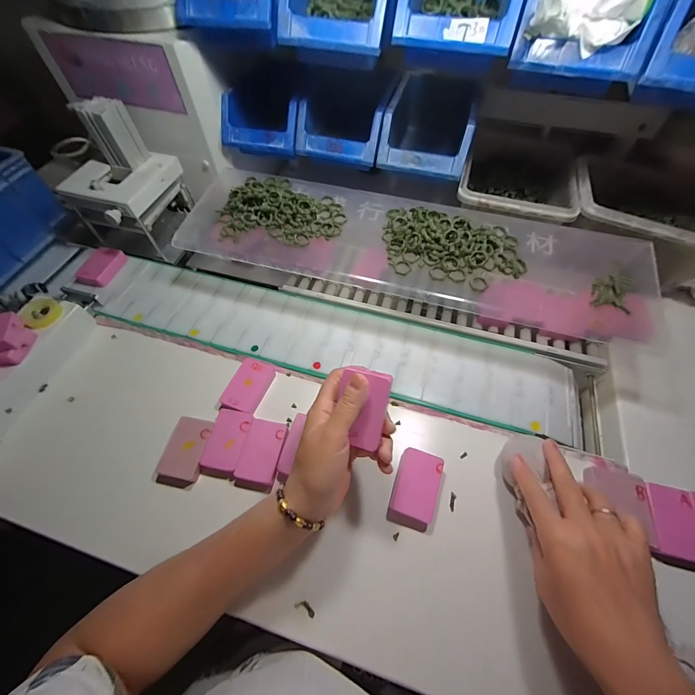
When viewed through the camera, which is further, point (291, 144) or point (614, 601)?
point (291, 144)

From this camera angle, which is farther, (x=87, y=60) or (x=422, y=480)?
(x=87, y=60)

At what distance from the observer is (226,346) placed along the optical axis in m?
0.450

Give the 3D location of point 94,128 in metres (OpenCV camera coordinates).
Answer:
(-0.352, -0.305, 0.444)

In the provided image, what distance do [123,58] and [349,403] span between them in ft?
1.781

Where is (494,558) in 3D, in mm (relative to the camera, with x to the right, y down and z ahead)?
(151, 216, 328)

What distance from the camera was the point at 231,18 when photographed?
1.233 feet

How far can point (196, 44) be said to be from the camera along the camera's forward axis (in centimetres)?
41.9

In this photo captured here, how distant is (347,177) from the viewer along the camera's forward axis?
0.682 meters

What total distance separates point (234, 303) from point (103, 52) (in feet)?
1.176

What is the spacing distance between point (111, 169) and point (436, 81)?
0.531 m

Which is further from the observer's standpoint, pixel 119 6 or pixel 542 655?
pixel 119 6

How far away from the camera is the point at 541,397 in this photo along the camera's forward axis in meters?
0.414

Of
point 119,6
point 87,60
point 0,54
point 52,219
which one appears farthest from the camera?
point 0,54

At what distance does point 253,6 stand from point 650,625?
68.0 centimetres

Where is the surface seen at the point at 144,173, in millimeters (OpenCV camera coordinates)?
(-313, -269, 492)

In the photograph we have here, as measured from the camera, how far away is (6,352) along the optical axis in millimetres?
374

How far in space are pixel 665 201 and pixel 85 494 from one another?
100.4 cm

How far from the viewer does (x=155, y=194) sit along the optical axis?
0.492 m

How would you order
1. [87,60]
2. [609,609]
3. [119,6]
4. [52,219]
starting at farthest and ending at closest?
[52,219]
[87,60]
[119,6]
[609,609]

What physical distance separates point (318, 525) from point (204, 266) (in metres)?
0.467

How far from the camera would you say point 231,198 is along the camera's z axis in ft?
1.442

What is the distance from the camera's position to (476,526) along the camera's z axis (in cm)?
34.4
